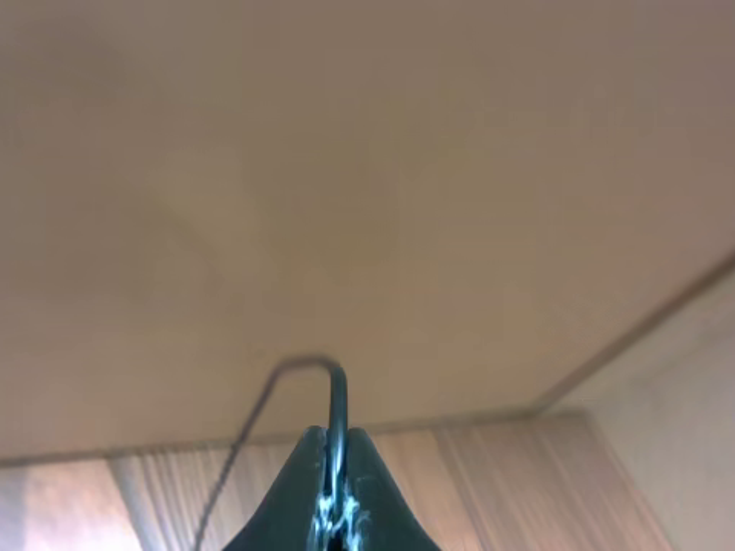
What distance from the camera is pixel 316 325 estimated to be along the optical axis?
12.45 inches

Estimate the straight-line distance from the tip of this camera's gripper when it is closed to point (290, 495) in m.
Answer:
0.03

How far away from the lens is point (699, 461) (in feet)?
1.86

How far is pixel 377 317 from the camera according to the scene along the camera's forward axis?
33.0cm

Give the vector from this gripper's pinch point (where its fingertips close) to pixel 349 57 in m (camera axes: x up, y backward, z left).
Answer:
(0.118, -0.095, 0.001)

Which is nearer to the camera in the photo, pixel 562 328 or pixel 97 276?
pixel 97 276

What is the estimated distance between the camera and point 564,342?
450mm

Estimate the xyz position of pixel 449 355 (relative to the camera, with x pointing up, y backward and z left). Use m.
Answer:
(-0.065, -0.405, -0.065)

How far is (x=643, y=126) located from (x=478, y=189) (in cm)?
9.4

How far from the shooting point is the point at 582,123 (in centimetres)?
25.3

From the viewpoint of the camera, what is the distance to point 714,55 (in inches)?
9.69

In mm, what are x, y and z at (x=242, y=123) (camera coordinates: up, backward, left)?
(60, -194, 50)

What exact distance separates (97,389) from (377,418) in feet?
0.82

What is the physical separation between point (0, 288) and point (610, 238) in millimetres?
355

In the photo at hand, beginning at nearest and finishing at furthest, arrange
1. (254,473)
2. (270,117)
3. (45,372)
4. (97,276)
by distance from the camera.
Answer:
(270,117) < (97,276) < (45,372) < (254,473)

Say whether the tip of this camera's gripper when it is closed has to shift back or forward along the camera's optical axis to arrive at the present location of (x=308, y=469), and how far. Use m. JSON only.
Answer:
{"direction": "back", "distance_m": 0.021}

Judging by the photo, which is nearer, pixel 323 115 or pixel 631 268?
pixel 323 115

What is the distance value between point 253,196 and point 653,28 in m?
0.19

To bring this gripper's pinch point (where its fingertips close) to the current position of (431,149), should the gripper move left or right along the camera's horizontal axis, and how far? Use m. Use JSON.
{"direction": "right", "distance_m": 0.036}

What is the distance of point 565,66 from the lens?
8.86 inches

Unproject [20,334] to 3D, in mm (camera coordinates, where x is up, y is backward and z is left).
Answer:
(-30, -242, 177)

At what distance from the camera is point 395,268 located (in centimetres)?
29.7

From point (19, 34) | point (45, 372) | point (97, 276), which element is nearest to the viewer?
point (19, 34)

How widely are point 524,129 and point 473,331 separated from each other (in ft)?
0.59

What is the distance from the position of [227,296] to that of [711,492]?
581 mm

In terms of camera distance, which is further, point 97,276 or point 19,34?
point 97,276

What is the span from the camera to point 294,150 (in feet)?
0.70
